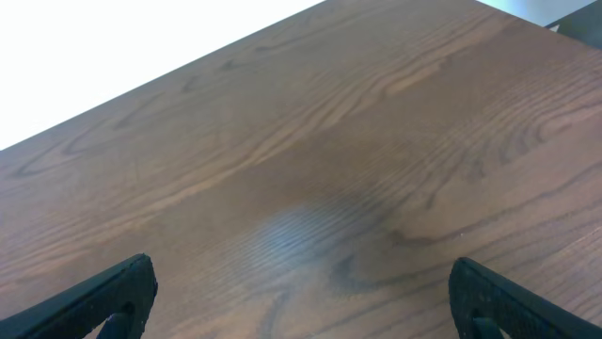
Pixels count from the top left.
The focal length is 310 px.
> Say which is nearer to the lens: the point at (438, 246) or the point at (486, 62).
The point at (438, 246).
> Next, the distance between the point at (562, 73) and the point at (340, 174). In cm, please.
Approximately 33.6 centimetres.
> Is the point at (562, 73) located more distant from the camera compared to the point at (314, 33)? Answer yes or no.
No.
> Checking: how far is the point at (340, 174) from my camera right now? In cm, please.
Approximately 39.3 centimetres.
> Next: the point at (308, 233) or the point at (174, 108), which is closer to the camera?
The point at (308, 233).
